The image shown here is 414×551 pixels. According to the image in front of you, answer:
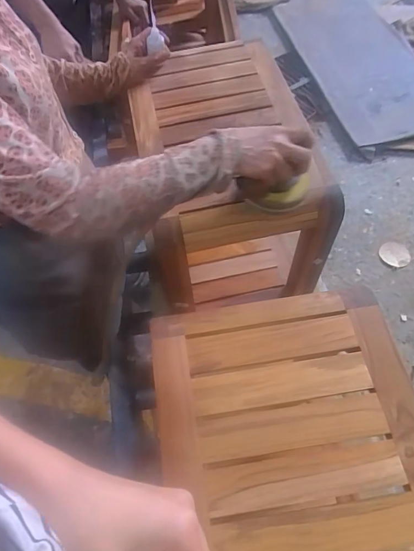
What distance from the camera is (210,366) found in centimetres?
48.4

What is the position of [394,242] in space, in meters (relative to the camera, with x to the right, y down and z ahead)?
(0.755, -0.133, 1.582)

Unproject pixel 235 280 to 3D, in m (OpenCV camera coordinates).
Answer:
(0.068, 0.013, 0.926)

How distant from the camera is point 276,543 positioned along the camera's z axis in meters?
0.390

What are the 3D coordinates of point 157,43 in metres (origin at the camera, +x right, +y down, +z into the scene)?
(-0.099, -0.460, 0.773)

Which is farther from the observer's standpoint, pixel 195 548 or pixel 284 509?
pixel 284 509

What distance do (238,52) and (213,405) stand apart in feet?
2.268

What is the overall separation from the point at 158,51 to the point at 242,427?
0.713 meters

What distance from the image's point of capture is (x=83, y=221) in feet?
1.488

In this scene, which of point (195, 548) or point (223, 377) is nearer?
point (195, 548)

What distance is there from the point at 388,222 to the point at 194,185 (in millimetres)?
1392

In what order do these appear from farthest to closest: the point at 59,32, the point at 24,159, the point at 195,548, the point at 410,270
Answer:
the point at 410,270 → the point at 59,32 → the point at 24,159 → the point at 195,548

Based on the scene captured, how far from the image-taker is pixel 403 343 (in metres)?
1.395

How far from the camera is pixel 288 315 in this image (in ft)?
1.678

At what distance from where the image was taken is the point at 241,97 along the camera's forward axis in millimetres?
744

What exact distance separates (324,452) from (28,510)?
0.299 m

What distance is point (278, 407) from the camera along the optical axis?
0.455 meters

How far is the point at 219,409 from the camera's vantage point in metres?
0.458

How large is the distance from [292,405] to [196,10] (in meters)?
1.595

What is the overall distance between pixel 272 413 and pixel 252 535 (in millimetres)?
124

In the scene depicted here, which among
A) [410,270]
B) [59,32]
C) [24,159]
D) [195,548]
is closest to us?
[195,548]

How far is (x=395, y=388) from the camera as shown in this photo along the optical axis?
460mm
